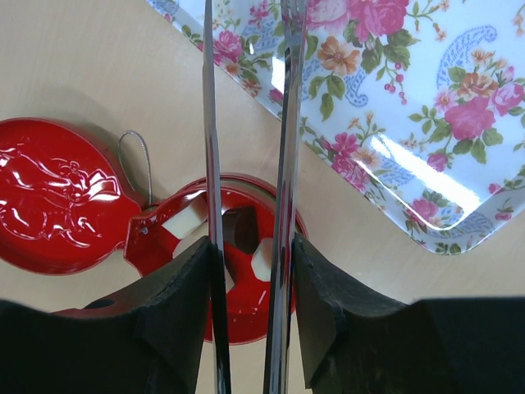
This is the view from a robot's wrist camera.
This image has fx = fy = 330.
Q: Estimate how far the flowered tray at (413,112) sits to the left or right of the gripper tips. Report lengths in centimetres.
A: Right by 9.4 centimeters.
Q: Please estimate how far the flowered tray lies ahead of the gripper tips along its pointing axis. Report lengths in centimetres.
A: Around 8.1 centimeters.
